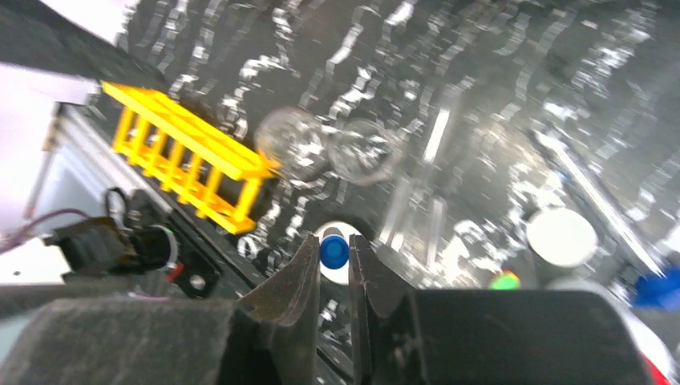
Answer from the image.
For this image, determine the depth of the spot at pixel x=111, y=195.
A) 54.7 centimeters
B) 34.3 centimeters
A)
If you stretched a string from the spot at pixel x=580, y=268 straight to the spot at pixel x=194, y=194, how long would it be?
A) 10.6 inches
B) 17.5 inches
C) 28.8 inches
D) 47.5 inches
B)
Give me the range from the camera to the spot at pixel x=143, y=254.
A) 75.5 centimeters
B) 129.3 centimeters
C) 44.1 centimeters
C)
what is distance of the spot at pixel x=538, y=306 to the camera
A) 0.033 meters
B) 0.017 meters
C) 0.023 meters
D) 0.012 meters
A)
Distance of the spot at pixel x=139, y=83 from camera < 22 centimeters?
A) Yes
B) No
A)
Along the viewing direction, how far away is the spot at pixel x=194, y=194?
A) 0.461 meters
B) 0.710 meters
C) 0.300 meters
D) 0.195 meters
A)
